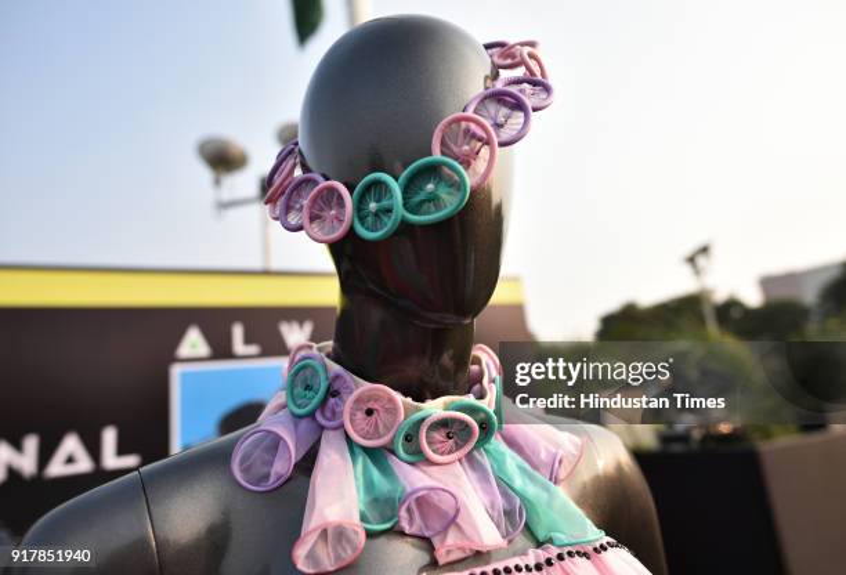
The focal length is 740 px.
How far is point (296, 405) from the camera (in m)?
0.522
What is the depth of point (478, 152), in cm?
48.4
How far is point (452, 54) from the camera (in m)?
0.516
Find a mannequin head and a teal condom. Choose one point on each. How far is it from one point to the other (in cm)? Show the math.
Mannequin head: pixel (415, 260), depth ≈ 48.7 cm
Teal condom: pixel (541, 501), depth ≈ 50.5 cm
Gap across the image ≈ 18.4 cm
Depth gap = 50.5 - 48.7 = 1.8 cm
Total distance = √(gap across the image² + depth gap²) = √(18.4² + 1.8²) = 18.5 cm
